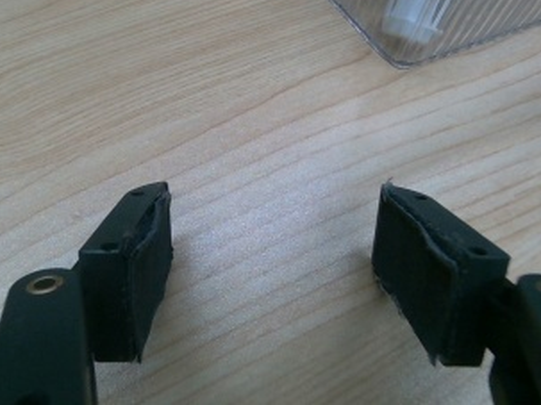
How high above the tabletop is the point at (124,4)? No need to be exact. about 0.00 meters
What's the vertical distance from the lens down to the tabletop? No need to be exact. about 0.10 meters
